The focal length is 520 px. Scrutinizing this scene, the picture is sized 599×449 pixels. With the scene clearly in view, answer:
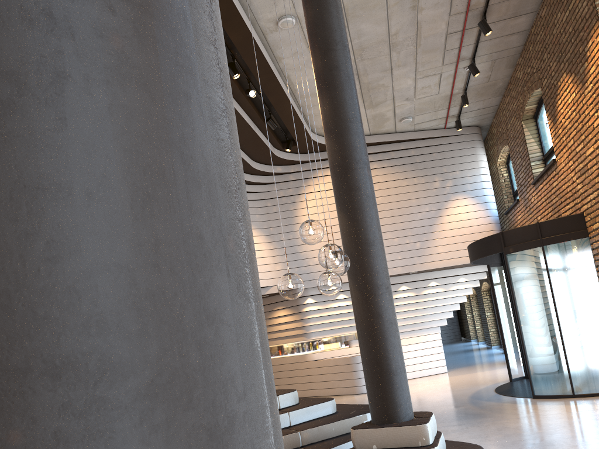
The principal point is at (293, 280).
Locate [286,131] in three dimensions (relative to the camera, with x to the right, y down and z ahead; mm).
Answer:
(-146, -3302, 11422)

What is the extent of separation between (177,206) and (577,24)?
8421 millimetres

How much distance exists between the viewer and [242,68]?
8.55 metres

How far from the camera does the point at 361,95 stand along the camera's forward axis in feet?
33.9

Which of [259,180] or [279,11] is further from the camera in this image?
[259,180]

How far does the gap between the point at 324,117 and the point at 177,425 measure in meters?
4.84

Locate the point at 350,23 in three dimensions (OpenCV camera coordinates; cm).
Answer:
(87, -392, 786)

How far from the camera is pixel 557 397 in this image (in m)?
8.05

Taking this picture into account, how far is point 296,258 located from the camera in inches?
497

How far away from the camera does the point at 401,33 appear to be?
8.34 m

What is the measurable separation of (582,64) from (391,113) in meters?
4.81

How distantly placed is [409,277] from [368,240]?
899cm

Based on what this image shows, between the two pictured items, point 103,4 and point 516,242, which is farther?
point 516,242

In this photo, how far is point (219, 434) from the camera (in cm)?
29

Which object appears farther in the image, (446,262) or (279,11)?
(446,262)

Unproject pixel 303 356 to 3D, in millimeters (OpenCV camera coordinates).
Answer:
(254, 1986, 13359)

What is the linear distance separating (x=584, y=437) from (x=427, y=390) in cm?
557

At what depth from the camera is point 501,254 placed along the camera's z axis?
10.9 meters

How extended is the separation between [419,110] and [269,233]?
14.7 feet

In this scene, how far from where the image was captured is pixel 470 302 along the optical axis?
23743 mm

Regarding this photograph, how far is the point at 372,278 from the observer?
4.54 meters

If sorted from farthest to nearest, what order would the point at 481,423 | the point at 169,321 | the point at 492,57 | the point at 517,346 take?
1. the point at 517,346
2. the point at 492,57
3. the point at 481,423
4. the point at 169,321

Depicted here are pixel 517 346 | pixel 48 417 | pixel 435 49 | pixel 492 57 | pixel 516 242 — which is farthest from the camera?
pixel 517 346
